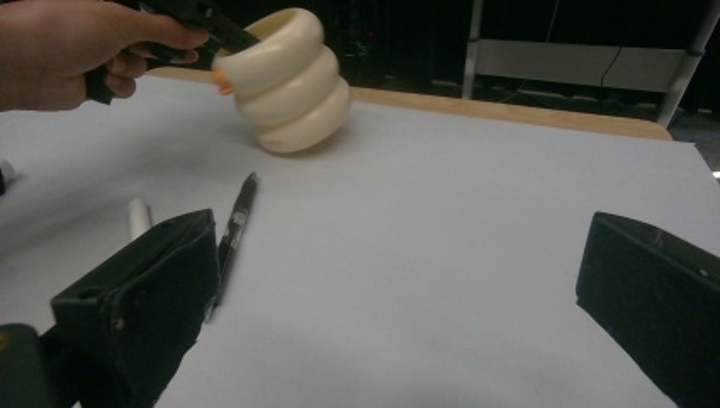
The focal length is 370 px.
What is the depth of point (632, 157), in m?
0.324
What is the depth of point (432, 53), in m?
1.670
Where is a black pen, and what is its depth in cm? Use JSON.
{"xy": [228, 245], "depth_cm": 24.6}
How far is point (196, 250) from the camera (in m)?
0.075
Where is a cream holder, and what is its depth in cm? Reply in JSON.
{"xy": [286, 84], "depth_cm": 30.6}
